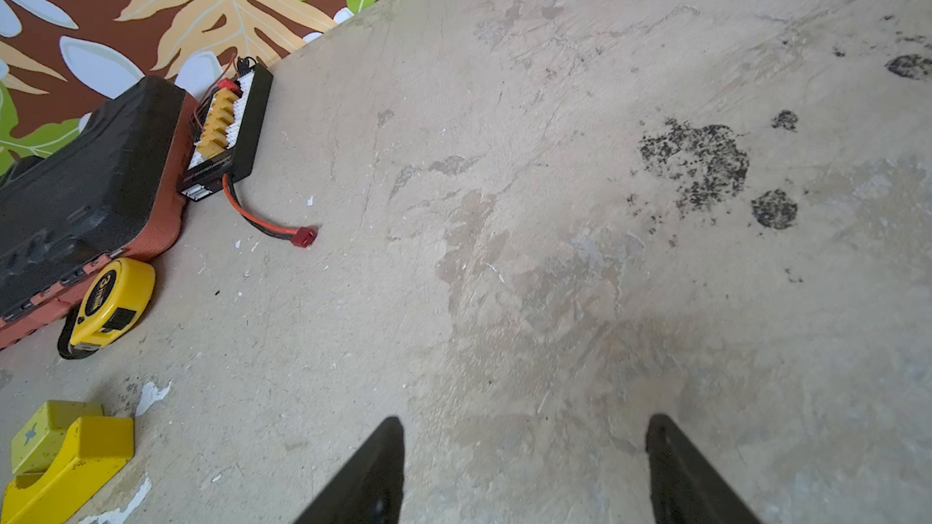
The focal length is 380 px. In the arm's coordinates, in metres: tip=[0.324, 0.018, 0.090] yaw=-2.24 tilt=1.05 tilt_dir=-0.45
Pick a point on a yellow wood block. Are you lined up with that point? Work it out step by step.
Yellow wood block: at (78, 460)
Going straight down, the gripper lands at: (587, 449)
Error right in the picture ≈ -0.297 m
Error up in the picture ≈ -0.002 m
Picture right, in the arm's axes = (cos(yaw), sin(yaw)) = (cos(-2.24), sin(-2.24)) = (-0.620, -0.784)
Picture up, in the arm's axes = (-sin(yaw), cos(yaw)) = (0.784, -0.620)
Move = error right × picture right + error up × picture up = -0.297 × (-0.620, -0.784) + (-0.002) × (0.784, -0.620) = (0.183, 0.234) m
Target = tip + move = (0.324, 0.018) + (0.183, 0.234) = (0.507, 0.252) m
Distance to move = √(0.183² + 0.234²) = 0.297 m
Lined up (within 0.02 m)? 0.297 ≥ 0.02, so no
